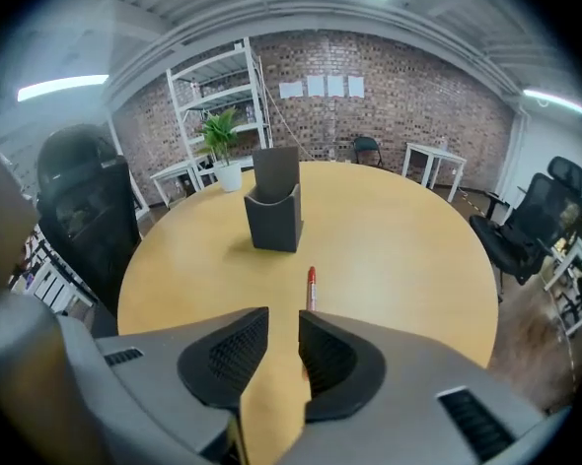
Which one's nearer, the marker at (311, 286) or the pen holder at (276, 215)? -> the marker
Which one's nearer, the spot at pixel (345, 295) or the spot at pixel (386, 125)? -> the spot at pixel (345, 295)
Which one's nearer, the spot at pixel (402, 298) or the spot at pixel (370, 222)? -> the spot at pixel (402, 298)
